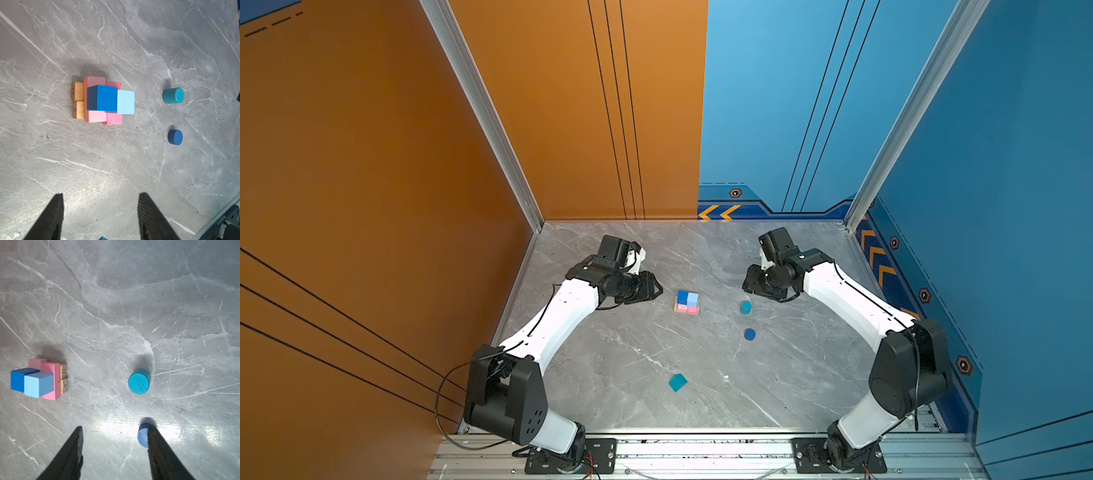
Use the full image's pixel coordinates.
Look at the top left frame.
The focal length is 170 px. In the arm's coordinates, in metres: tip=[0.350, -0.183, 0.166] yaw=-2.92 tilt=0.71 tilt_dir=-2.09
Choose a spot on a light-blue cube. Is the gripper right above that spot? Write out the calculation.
Light-blue cube: pixel (125, 101)
Where the gripper would land: (42, 152)
Gap right in the picture ≈ 0.093 m
Gap up in the picture ≈ 0.064 m
Picture right, in the arm's axes = (cos(yaw), sin(yaw)) = (cos(-2.92), sin(-2.92)) = (-0.976, -0.220)
Picture up, in the arm's axes = (-sin(yaw), cos(yaw)) = (0.220, -0.976)
Move = gap right × picture right + gap up × picture up = 0.093 × (-0.976, -0.220) + 0.064 × (0.220, -0.976) = (-0.077, -0.083) m
Goal = tip + move = (0.350, -0.183) + (-0.077, -0.083) = (0.273, -0.266) m
Distance to move = √((-0.077)² + (-0.083)²) = 0.113 m
Lined up (within 0.02 m)? 0.113 ≥ 0.02, so no
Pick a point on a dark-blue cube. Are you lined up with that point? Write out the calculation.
Dark-blue cube: pixel (102, 97)
Where the gripper would land: (42, 152)
Gap right in the picture ≈ 0.058 m
Gap up in the picture ≈ 0.067 m
Picture right, in the arm's axes = (cos(yaw), sin(yaw)) = (cos(-2.92), sin(-2.92)) = (-0.976, -0.220)
Picture up, in the arm's axes = (-sin(yaw), cos(yaw)) = (0.220, -0.976)
Move = gap right × picture right + gap up × picture up = 0.058 × (-0.976, -0.220) + 0.067 × (0.220, -0.976) = (-0.042, -0.078) m
Goal = tip + move = (0.350, -0.183) + (-0.042, -0.078) = (0.308, -0.261) m
Distance to move = √((-0.042)² + (-0.078)²) = 0.089 m
Lined up (within 0.02 m)? 0.089 ≥ 0.02, so no
